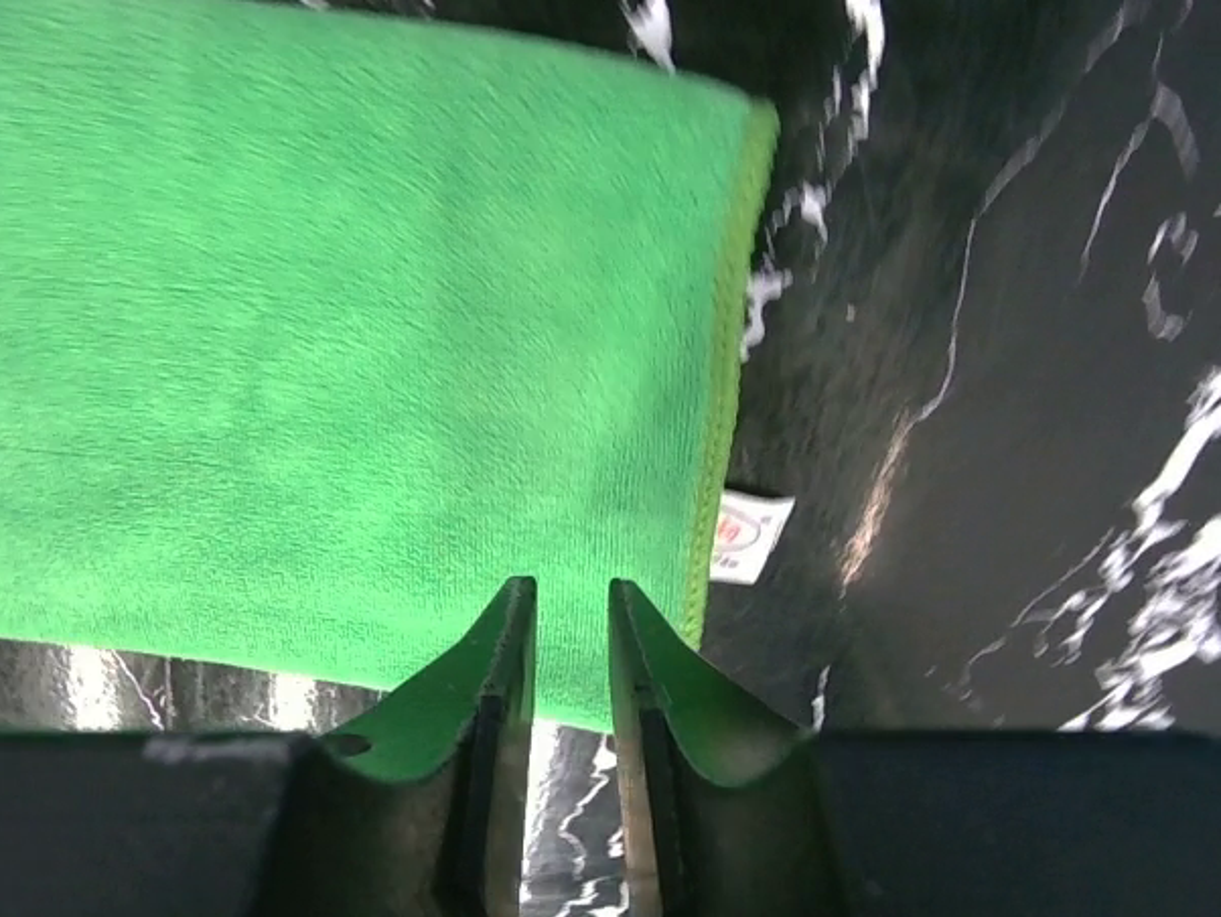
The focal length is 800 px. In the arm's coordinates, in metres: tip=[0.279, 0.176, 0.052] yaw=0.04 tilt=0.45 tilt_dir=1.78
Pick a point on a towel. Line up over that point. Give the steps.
Towel: at (331, 323)
Where the gripper would land: (583, 524)
Error right in the picture ≈ -0.052 m
Error up in the picture ≈ 0.043 m
Picture right, in the arm's axes = (cos(yaw), sin(yaw)) = (cos(0.04), sin(0.04)) = (0.999, 0.040)
Picture up, in the arm's axes = (-sin(yaw), cos(yaw)) = (-0.040, 0.999)
Move = error right * picture right + error up * picture up = -0.052 * (0.999, 0.040) + 0.043 * (-0.040, 0.999) = (-0.054, 0.041) m
New position = tip + move = (0.279, 0.176) + (-0.054, 0.041) = (0.225, 0.217) m
Distance to move = sqrt((-0.054)^2 + 0.041^2) = 0.068 m
Lined up before the move (within 0.02 m)? 0.068 >= 0.02, so no
